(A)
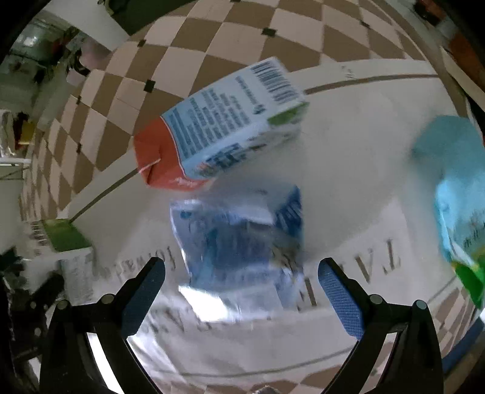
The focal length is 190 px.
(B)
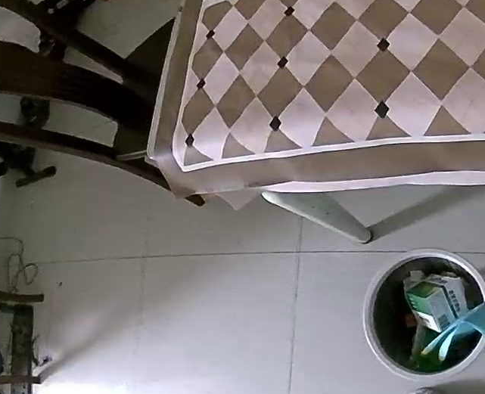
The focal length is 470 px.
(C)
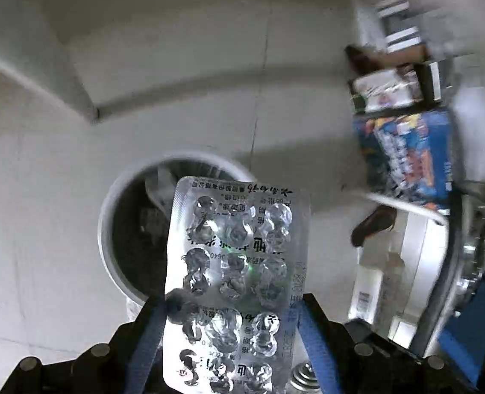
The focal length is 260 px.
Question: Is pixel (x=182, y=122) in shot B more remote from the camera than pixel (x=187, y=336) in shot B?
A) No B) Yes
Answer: A) No

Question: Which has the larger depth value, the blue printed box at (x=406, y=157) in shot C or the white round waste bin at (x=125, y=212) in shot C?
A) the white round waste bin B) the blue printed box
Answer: B) the blue printed box

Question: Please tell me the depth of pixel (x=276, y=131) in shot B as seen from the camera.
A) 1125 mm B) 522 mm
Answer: B) 522 mm

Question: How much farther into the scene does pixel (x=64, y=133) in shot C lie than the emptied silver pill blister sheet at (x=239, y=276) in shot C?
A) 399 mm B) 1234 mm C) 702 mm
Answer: A) 399 mm

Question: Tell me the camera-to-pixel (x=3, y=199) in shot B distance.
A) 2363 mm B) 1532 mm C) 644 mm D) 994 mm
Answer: A) 2363 mm

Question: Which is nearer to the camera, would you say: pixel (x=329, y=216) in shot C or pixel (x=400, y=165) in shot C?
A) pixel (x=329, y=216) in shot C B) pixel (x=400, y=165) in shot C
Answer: B) pixel (x=400, y=165) in shot C

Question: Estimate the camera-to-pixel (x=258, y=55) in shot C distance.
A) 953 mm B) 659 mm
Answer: B) 659 mm

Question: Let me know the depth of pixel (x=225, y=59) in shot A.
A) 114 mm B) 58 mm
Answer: A) 114 mm

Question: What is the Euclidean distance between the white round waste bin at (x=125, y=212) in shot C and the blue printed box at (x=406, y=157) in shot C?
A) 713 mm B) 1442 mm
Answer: A) 713 mm

